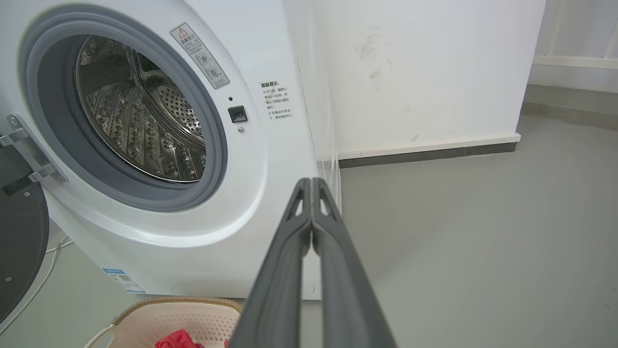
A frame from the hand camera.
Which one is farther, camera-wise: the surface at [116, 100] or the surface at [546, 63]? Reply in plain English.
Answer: Looks like the surface at [546, 63].
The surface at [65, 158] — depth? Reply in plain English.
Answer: Roughly 16.8 inches from the viewpoint.
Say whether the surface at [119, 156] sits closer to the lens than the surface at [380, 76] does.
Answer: Yes
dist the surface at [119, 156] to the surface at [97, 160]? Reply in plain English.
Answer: Roughly 2.1 inches.
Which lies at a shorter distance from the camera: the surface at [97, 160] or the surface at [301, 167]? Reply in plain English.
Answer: The surface at [301, 167] is the nearer one.
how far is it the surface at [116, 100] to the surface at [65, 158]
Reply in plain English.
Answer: My estimate is 11.7 inches.
